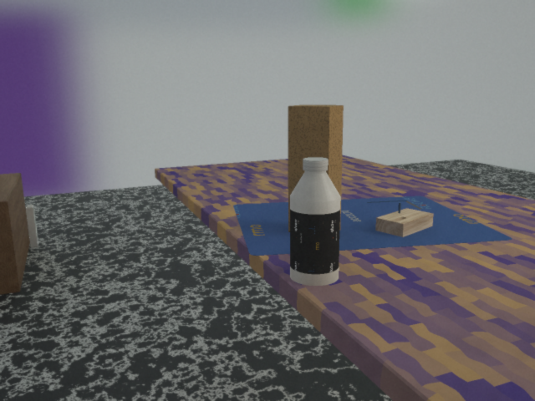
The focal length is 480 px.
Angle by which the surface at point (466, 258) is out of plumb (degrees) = 90
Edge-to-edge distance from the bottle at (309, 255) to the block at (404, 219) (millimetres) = 191
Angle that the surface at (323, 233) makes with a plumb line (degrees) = 0
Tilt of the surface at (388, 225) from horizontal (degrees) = 89
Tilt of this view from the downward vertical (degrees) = 77
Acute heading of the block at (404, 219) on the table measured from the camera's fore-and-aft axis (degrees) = 48
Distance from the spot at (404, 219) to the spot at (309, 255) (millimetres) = 276
